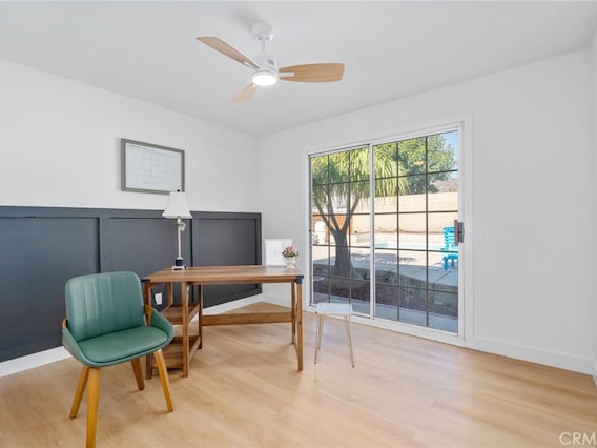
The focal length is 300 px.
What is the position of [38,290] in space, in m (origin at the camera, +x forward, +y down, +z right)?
(2.51, 0.57, -2.23)

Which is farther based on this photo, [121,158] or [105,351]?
[121,158]

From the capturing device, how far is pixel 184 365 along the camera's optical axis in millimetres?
2383

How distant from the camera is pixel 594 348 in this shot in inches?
93.4

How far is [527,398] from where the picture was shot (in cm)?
208

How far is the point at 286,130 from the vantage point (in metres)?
4.32

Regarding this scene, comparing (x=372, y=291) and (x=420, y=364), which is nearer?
(x=420, y=364)

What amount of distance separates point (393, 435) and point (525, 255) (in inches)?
76.5

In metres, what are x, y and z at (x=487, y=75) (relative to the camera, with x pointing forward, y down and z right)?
(2.79, -1.36, 1.72)

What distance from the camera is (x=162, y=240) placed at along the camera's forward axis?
340 cm

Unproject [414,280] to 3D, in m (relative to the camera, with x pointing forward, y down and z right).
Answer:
(3.33, 0.62, 1.27)

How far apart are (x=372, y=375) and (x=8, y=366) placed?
293 cm

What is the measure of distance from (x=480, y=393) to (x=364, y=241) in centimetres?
190

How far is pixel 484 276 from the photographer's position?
2848mm

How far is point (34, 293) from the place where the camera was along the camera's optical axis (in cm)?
249

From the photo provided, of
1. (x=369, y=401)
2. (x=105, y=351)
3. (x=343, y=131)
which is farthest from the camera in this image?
(x=343, y=131)

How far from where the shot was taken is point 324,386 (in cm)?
223

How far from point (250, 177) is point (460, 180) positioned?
2.81 meters

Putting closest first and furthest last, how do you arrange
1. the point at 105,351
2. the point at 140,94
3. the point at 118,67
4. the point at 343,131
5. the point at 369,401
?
1. the point at 105,351
2. the point at 369,401
3. the point at 118,67
4. the point at 140,94
5. the point at 343,131

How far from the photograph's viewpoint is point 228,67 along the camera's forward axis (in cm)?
257

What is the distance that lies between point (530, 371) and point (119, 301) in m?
3.22

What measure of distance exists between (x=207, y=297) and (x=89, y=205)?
1717 mm

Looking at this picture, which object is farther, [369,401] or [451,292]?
[451,292]
